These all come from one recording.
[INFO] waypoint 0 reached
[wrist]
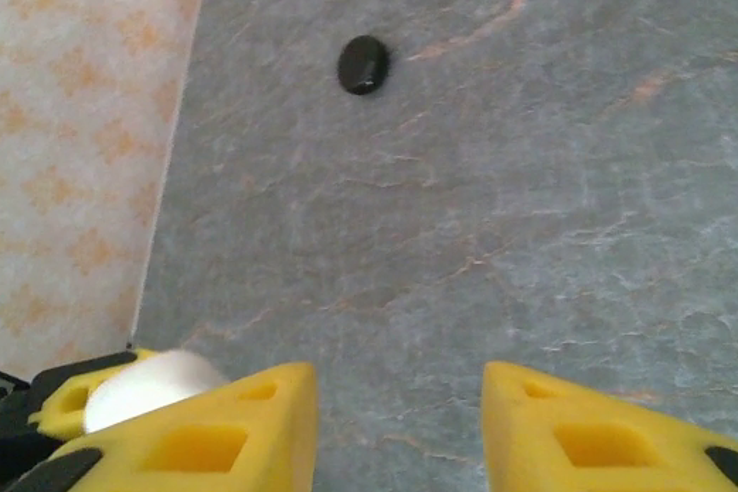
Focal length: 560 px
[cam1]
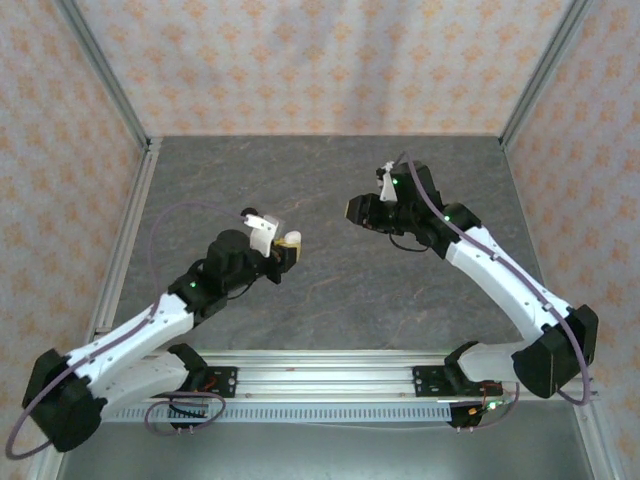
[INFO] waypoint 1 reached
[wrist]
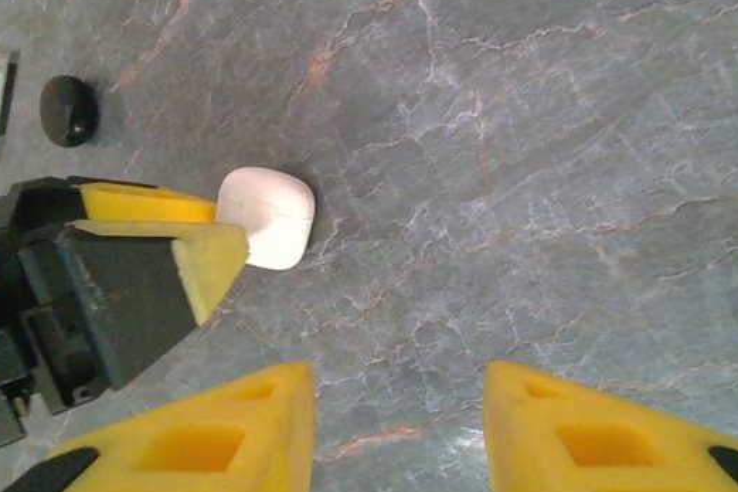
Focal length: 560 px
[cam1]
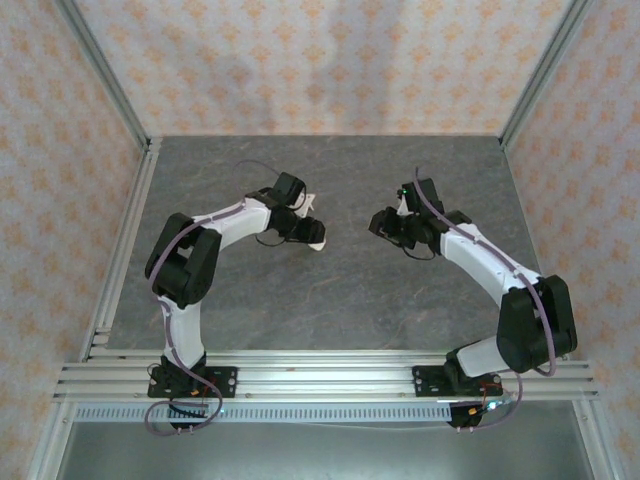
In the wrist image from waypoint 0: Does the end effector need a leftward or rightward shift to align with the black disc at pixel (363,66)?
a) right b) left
b) left

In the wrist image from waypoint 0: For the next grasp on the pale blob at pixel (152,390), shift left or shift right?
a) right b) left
b) left

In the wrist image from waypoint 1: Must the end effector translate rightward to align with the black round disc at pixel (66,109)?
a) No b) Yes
a) No

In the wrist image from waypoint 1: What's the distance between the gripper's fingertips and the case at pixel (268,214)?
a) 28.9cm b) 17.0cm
b) 17.0cm

